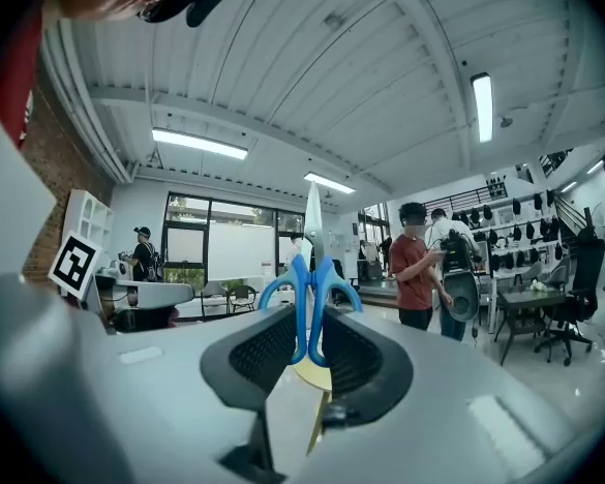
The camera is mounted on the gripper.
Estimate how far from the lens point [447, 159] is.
198.2 cm

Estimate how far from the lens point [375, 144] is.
192.3 cm

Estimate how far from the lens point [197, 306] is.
253.7 cm

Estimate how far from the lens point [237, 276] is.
332.5 cm

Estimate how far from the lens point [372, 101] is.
120.6 cm

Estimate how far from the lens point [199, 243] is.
295.5 cm

